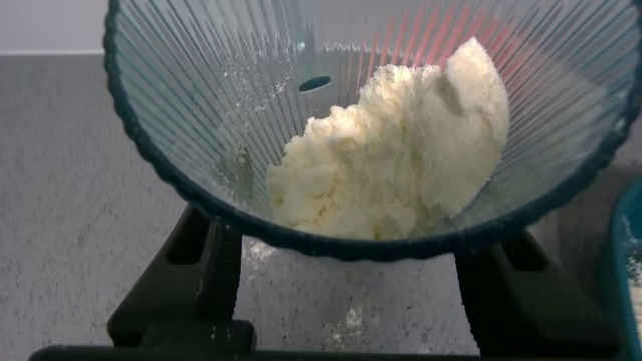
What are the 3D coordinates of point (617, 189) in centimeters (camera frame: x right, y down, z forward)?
(26.7, 0.9, 28.3)

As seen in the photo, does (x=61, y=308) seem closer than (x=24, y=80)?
Yes

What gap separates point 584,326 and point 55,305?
40.3 cm

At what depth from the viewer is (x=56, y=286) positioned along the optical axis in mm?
320

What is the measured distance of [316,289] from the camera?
0.283 metres

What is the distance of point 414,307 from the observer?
0.265m

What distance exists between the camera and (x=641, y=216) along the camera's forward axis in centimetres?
23.1

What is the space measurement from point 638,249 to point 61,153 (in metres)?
0.591

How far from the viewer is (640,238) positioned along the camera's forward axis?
0.245 metres

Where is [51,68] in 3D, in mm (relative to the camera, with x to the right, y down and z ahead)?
(-398, -167, 484)

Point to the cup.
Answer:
(201,110)

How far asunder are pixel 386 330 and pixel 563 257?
159 millimetres

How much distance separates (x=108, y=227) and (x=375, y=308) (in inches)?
11.25

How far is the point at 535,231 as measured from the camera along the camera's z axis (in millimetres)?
277

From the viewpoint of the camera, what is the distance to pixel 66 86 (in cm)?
46.1

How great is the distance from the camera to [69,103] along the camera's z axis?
1.453 feet

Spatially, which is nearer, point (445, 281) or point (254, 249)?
point (445, 281)
